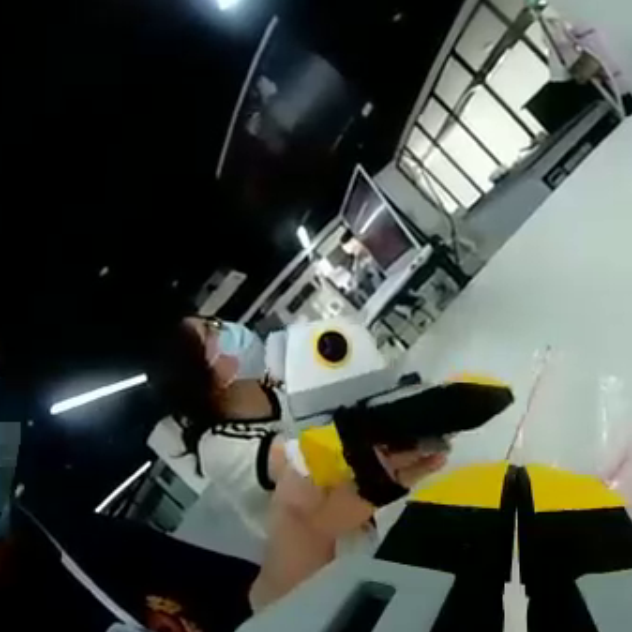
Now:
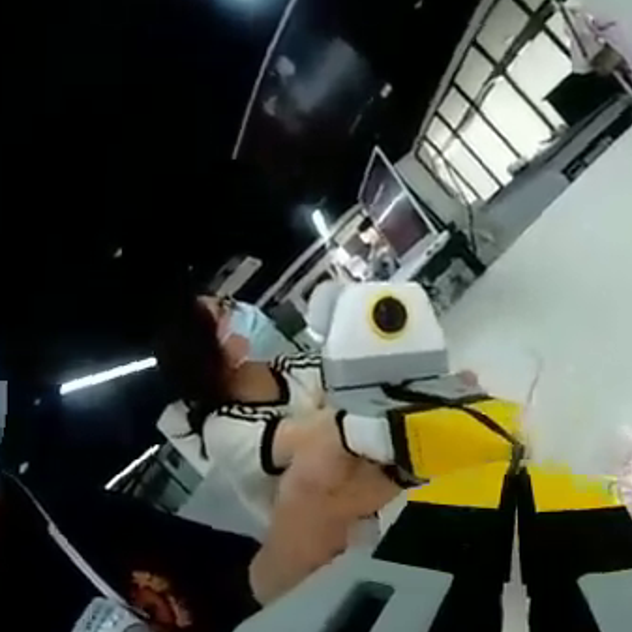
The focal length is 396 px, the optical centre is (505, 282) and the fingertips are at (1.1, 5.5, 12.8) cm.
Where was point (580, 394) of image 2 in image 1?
[569, 400]
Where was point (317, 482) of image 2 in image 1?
[302, 499]
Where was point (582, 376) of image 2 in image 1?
[569, 383]
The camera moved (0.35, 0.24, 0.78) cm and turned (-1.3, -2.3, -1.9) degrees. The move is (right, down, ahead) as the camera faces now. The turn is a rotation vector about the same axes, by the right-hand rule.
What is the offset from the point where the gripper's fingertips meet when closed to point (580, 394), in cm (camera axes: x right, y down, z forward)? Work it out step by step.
In image 1: (569, 400)
Lens distortion: small
Corrected for the turn = (569, 400) rotated by (1.3, 2.3, 1.9) degrees = (581, 393)
Disparity in x = 581 - 580 = 1 px, too small to triangulate
Depth by eye ≈ 28.3 cm
Right of the camera ≈ 5.6 cm
Down from the camera ≈ 8.4 cm
From the fingertips = (right, down, depth) - fingertips = (5.6, 8.4, 28.3) - (1.1, 5.5, 12.8) = (4.5, 2.9, 15.5) cm
Between the fingers? no
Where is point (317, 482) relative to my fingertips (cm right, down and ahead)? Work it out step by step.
In image 1: (302, 499)
Lens distortion: too large to triangulate
Depth by eye ≈ 23.0 cm
Right of the camera ≈ -13.2 cm
Down from the camera ≈ 14.1 cm
From the fingertips = (right, down, depth) - fingertips = (-13.2, 14.1, 23.0) - (1.1, 5.5, 12.8) = (-14.3, 8.6, 10.2) cm
Between the fingers? no
